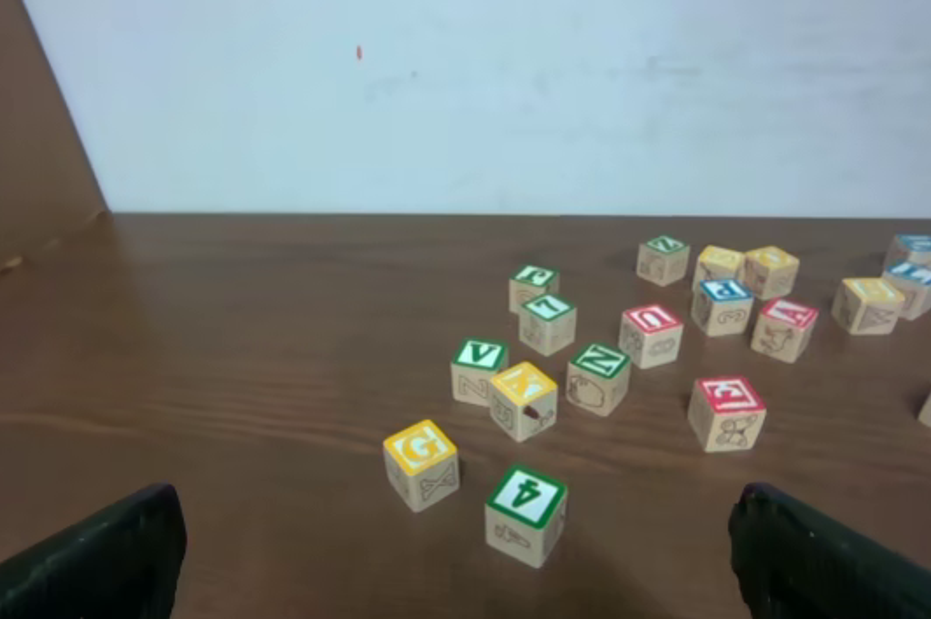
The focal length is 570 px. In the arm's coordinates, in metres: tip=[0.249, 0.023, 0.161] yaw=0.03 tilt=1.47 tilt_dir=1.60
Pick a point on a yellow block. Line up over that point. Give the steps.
Yellow block: pixel (419, 446)
Spot straight below the gripper: below the image
Offset right in the image ≈ -0.022 m
Offset up in the image ≈ 0.154 m
Image right, in the arm's axes = (cos(yaw), sin(yaw)) = (cos(0.03), sin(0.03)) = (1.000, 0.030)
Image up, in the arm's axes = (-sin(yaw), cos(yaw)) = (-0.030, 1.000)
Move = offset right × image right + offset up × image up = -0.022 × (1.000, 0.030) + 0.154 × (-0.030, 1.000) = (-0.027, 0.153) m
Target = tip + move = (0.249, 0.023) + (-0.027, 0.153) = (0.222, 0.176) m
Length of the move = √((-0.027)² + 0.153²) = 0.155 m
Already lined up (within 0.02 m)? 0.155 ≥ 0.02, so no
